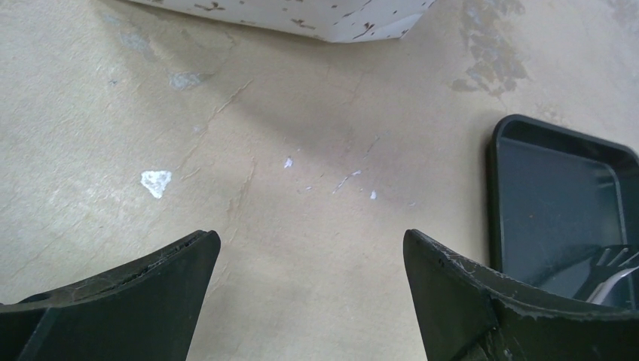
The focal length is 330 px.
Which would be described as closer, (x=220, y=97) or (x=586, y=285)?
(x=220, y=97)

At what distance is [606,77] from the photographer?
1.368 ft

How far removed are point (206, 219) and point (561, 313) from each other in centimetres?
18.6

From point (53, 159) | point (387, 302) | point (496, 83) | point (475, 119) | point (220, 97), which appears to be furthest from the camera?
point (496, 83)

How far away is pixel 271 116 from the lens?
232 mm

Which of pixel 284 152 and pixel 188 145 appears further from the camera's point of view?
pixel 284 152

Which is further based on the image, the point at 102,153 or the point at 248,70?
the point at 248,70

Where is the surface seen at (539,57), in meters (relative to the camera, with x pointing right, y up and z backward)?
(0.246, 0.145, -0.367)

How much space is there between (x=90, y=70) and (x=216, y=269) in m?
0.142

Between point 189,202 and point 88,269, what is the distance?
63mm

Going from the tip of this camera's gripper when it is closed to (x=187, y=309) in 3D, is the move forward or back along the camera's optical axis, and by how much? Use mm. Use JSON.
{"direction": "back", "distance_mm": 31}

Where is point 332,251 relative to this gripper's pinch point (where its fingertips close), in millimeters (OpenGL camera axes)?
(13, -24, -84)

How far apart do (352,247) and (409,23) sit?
7.20 inches

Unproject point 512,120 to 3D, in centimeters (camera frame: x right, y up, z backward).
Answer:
(17.5, 5.9, -29.9)

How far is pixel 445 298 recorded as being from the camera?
100 millimetres

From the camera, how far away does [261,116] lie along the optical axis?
0.229 metres

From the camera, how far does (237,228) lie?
0.688ft

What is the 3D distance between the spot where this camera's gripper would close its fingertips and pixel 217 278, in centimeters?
8.6

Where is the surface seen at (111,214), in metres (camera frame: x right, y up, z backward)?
(-0.122, -0.018, -0.184)

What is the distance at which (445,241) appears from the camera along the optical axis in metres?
0.272

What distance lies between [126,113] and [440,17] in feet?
0.949

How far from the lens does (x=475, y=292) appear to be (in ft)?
0.265

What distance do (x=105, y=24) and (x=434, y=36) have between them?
268mm

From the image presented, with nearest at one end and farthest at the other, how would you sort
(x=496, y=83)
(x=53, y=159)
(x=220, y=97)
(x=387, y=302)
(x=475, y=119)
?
1. (x=53, y=159)
2. (x=220, y=97)
3. (x=387, y=302)
4. (x=475, y=119)
5. (x=496, y=83)

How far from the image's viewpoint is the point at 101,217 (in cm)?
18.2

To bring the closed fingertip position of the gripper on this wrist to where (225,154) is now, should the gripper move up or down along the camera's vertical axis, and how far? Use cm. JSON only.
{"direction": "up", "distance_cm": 4.3}

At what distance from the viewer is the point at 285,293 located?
0.214m
